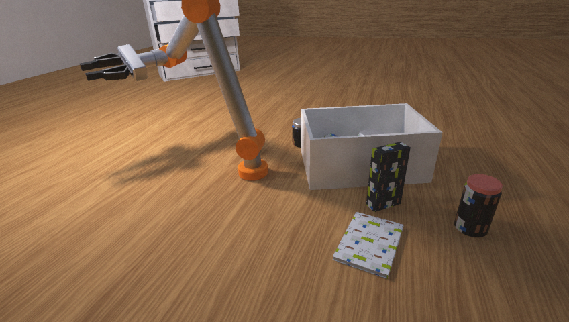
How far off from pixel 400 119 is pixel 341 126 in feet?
0.697

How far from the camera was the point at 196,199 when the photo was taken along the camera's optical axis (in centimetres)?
95.6

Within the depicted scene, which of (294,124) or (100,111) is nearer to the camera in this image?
(294,124)

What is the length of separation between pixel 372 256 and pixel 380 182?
7.90 inches

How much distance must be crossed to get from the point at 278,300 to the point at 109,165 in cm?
86.0

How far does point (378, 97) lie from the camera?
5.729ft

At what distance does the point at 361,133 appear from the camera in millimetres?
1003

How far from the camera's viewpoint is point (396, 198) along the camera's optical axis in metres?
0.883

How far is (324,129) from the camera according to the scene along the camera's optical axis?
115.7 cm

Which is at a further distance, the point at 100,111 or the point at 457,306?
the point at 100,111

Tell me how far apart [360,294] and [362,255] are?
3.83 inches

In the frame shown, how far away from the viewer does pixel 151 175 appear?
1.091 metres

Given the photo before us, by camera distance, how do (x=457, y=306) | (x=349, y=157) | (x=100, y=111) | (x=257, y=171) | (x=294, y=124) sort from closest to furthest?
(x=457, y=306), (x=349, y=157), (x=257, y=171), (x=294, y=124), (x=100, y=111)

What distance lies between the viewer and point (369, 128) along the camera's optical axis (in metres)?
1.166

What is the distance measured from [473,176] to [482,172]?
0.345 meters

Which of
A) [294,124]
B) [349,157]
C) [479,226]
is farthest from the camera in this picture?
[294,124]

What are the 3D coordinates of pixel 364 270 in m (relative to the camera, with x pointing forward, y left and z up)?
(0.698, -0.175, -0.238)

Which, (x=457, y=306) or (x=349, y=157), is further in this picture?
(x=349, y=157)

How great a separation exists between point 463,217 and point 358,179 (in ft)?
0.982

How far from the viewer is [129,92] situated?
6.549ft

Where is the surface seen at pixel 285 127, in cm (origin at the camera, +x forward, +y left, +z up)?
(142.5, -0.4, 15.1)

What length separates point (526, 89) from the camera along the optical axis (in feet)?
5.847

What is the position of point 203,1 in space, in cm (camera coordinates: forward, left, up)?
(80.6, 20.4, 40.2)
